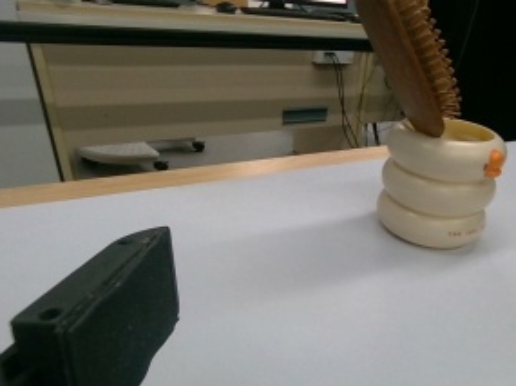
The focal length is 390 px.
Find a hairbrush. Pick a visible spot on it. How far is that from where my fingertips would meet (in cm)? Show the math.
Where the fingertips would meet: at (351, 243), depth ≈ 11.4 cm
Hairbrush: at (397, 22), depth ≈ 26.1 cm
Ahead = object depth - fingertip depth = 26.1 - 11.4 = 14.7 cm
Right of the fingertips ≈ 4.4 cm
Down from the fingertips ≈ -13.8 cm
Distance = sqrt(ahead^2 + right^2 + down^2) = sqrt(14.7^2 + 4.4^2 + (-13.8)^2) = 20.6 cm
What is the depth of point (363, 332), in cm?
25.8
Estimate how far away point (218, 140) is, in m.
2.362
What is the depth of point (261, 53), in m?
1.431
